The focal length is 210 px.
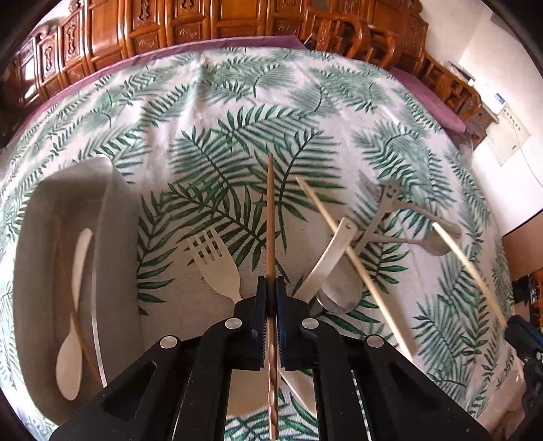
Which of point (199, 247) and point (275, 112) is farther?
point (275, 112)

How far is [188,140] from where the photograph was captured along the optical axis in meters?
0.190

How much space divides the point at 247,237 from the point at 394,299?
0.133 m

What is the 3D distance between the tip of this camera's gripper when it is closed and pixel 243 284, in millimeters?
22

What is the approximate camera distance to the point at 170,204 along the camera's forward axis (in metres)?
0.159

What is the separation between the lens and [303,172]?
0.616 ft

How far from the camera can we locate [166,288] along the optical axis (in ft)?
0.436

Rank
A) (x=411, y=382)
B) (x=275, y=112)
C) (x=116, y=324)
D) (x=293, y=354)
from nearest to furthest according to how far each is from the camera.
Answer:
(x=411, y=382)
(x=293, y=354)
(x=116, y=324)
(x=275, y=112)

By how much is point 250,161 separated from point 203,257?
0.097 metres

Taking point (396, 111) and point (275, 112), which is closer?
point (275, 112)

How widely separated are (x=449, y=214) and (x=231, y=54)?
0.469 m

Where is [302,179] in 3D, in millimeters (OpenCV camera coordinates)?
(28, -46, 182)

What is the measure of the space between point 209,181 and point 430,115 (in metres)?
0.501

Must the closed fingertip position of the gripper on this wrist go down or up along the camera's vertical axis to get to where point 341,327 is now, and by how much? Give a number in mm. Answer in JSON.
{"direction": "down", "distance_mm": 36}

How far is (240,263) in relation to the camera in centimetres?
14.8

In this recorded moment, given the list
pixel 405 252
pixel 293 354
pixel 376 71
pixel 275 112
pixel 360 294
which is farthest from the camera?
pixel 376 71

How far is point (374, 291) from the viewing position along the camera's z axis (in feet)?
0.472

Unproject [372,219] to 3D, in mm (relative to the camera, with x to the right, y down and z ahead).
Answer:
(91, -10, 171)

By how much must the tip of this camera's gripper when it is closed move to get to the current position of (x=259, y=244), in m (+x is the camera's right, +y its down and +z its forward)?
(-0.009, -0.025, 0.024)

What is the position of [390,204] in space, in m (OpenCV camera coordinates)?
(0.119, -0.026, 0.184)

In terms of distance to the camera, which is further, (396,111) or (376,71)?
(376,71)

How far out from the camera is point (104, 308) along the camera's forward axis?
3.19 inches

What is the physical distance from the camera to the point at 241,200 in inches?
6.63

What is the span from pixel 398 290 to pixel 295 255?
98 millimetres

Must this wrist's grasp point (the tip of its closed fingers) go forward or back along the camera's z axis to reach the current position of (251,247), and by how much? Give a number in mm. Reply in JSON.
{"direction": "forward", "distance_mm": 23}

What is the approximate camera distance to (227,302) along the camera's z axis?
0.135 metres

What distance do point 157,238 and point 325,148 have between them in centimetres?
18.4
